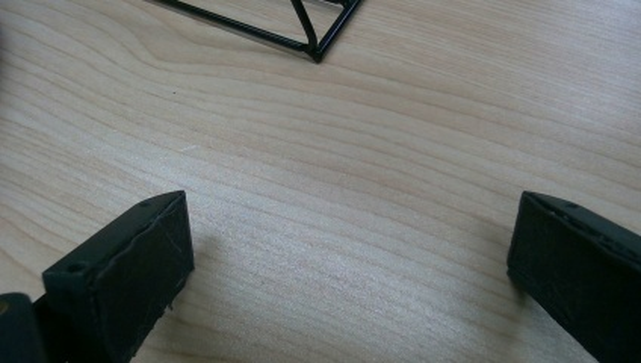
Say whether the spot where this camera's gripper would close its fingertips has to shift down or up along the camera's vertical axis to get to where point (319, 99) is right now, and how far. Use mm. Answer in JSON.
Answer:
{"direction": "up", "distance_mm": 37}

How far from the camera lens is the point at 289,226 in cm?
10.1

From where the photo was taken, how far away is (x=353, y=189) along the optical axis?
10.6 centimetres

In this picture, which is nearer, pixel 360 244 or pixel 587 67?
pixel 360 244

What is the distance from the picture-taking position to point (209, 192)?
106mm

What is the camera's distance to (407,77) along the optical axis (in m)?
0.127

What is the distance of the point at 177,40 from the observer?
0.139 metres

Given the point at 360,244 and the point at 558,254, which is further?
the point at 360,244

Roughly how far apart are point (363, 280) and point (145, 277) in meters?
0.056

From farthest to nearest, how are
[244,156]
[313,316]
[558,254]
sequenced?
[244,156], [313,316], [558,254]

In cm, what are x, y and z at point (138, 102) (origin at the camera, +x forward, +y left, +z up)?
(12.4, 6.9, 3.0)

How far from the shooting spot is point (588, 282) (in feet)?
0.207

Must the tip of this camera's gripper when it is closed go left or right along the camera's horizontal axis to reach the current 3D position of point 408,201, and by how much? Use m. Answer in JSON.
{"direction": "right", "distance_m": 0.019}

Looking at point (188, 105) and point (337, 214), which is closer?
point (337, 214)

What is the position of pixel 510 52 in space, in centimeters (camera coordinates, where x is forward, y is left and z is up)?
(13.3, -7.8, 5.3)

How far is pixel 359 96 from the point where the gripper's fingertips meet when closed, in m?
0.040

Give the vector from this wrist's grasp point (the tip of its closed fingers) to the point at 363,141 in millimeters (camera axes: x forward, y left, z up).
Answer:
(2, -6, 20)

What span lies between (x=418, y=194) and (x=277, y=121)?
5.5 cm

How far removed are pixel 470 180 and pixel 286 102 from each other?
0.070 m

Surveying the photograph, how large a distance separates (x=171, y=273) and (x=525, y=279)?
0.085 metres

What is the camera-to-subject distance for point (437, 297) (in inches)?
3.58

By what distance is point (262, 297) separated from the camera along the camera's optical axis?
0.091m

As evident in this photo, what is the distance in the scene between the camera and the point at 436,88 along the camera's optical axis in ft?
0.409

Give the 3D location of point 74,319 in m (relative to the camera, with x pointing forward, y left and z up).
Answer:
(0.053, 0.040, -0.023)

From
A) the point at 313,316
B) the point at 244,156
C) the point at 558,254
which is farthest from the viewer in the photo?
the point at 244,156

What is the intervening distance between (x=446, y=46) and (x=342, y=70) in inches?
1.78

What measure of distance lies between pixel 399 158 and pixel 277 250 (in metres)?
0.051
